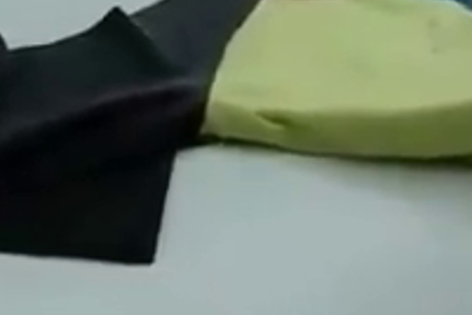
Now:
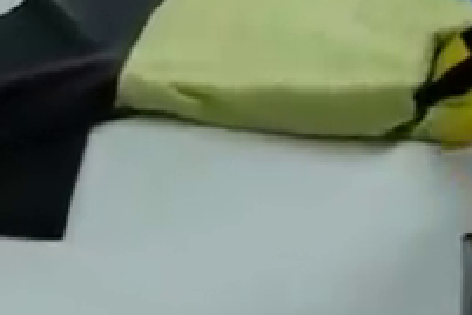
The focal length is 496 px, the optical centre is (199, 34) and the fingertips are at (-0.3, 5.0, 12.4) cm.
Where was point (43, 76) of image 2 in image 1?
[128, 100]
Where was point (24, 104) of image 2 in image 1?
[109, 128]
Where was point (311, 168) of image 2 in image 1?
[386, 197]
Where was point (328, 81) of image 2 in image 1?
[402, 110]
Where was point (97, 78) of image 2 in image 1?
[184, 104]
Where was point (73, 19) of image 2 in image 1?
[153, 42]
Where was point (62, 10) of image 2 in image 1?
[140, 32]
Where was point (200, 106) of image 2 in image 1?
[285, 133]
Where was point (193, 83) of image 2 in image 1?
[277, 110]
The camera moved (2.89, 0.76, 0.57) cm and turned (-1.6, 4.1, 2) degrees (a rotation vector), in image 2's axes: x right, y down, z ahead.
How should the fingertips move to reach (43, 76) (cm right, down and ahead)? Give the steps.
In image 1: (128, 100)
Lens distortion: too large to triangulate
Depth ≈ 26.2 cm
Right of the camera ≈ -8.6 cm
Down from the camera ≈ 2.3 cm
Offset = (right, down, depth) − fingertips = (-8.6, 2.3, 26.2) − (-0.3, 5.0, 12.4) = (-8.3, -2.7, 13.8) cm
If I closed now, would that point be between the fingertips? no
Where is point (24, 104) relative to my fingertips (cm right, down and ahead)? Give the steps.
In image 1: (109, 128)
Lens distortion: too large to triangulate
Depth ≈ 24.9 cm
Right of the camera ≈ -9.2 cm
Down from the camera ≈ 3.7 cm
Offset = (right, down, depth) − fingertips = (-9.2, 3.7, 24.9) − (-0.3, 5.0, 12.4) = (-8.9, -1.3, 12.5) cm
If I closed now, would that point be between the fingertips? no
